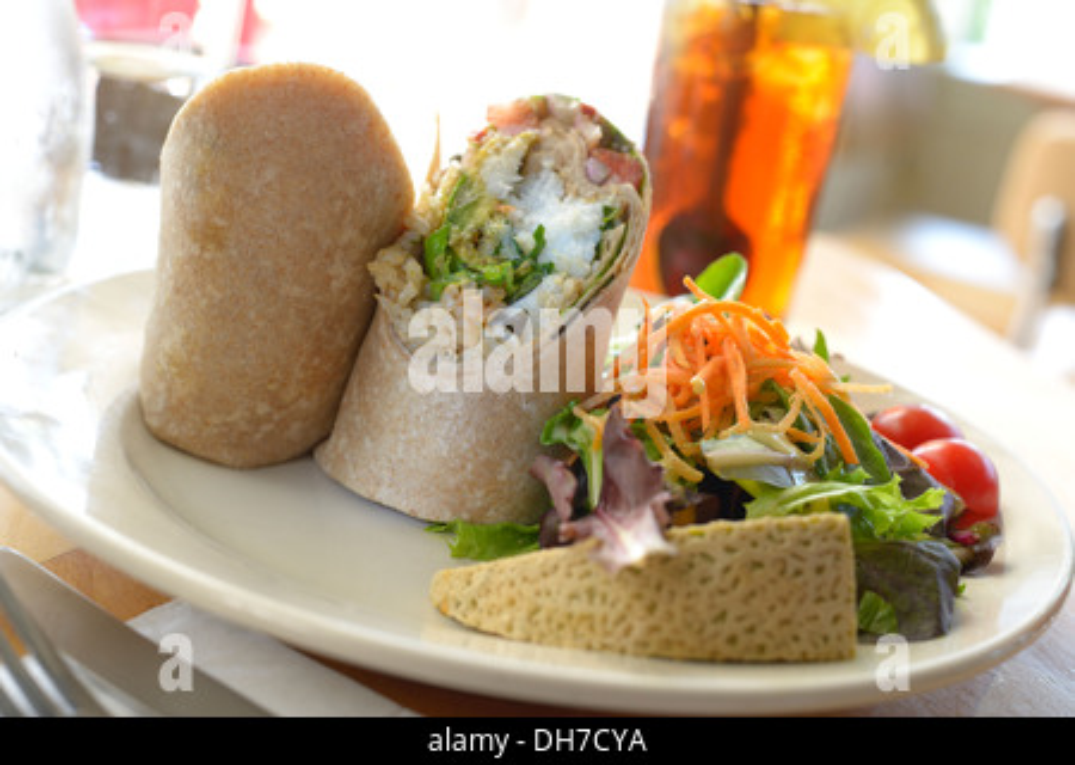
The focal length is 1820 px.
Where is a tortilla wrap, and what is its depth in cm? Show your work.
Position in the image: (474, 412)
Endpoints: (373, 498), (646, 168)
Span in pixels = √((646 − 373)² + (498 − 168)²) = 428 px
Actual span ≈ 11.8 cm
Depth = focal length × actual span / span in pixels = 1820 × 11.8 / 428 = 50.2 cm
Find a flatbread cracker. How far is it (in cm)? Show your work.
Position in the image: (679, 596)
Endpoints: (435, 601), (851, 586)
Span in pixels = √((851 − 435)² + (601 − 586)²) = 416 px
Actual span ≈ 9.4 cm
Depth = focal length × actual span / span in pixels = 1820 × 9.4 / 416 = 41.1 cm
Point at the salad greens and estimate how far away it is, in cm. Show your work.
Position in the image: (748, 464)
Endpoints: (548, 421), (954, 512)
Span in pixels = √((954 − 548)² + (512 − 421)²) = 416 px
Actual span ≈ 10.9 cm
Depth = focal length × actual span / span in pixels = 1820 × 10.9 / 416 = 47.7 cm
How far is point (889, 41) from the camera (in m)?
0.663
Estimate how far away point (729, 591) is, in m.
0.410
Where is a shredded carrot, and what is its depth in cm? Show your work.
Position in the image: (729, 378)
Endpoints: (615, 366), (885, 388)
Span in pixels = √((885 − 615)² + (388 − 366)²) = 271 px
Actual span ≈ 7.5 cm
Depth = focal length × actual span / span in pixels = 1820 × 7.5 / 271 = 50.4 cm
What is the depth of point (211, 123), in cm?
49.0
